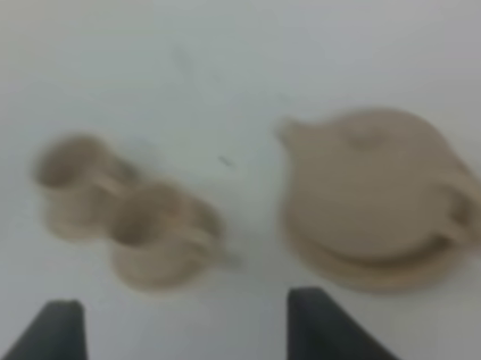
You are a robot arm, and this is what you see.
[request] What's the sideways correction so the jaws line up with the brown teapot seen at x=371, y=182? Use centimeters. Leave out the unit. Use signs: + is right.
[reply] 11.1
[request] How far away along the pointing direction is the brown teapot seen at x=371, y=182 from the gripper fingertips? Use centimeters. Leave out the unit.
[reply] 21.0
